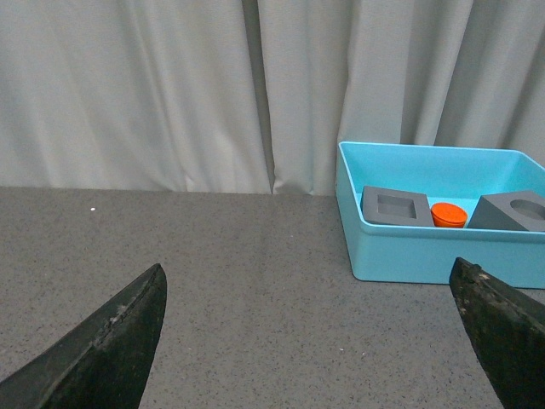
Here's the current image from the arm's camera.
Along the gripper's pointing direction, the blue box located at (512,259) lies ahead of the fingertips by 25.3cm.
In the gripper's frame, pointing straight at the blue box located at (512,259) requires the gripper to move down.
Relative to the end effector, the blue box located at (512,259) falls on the right.
